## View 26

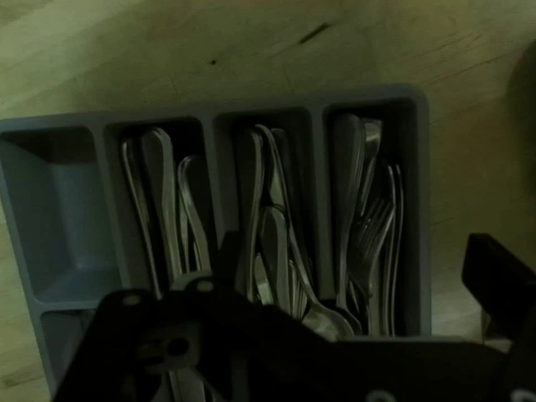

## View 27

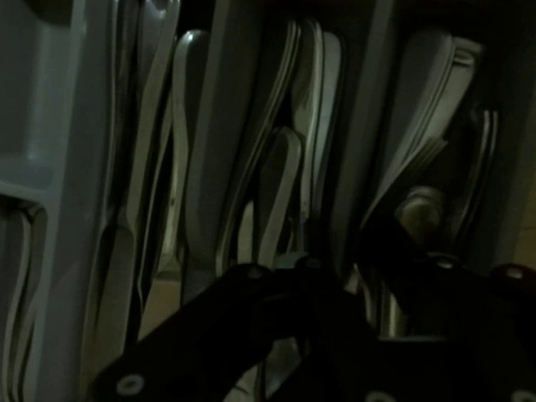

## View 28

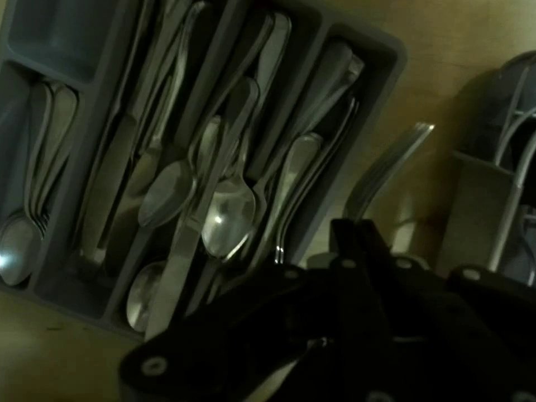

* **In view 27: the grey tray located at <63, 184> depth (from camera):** 0.185 metres
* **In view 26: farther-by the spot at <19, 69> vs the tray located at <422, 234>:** 0.041 metres
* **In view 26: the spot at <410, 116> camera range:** 0.228 metres
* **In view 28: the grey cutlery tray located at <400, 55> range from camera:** 0.273 metres
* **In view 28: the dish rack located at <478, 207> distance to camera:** 0.291 metres
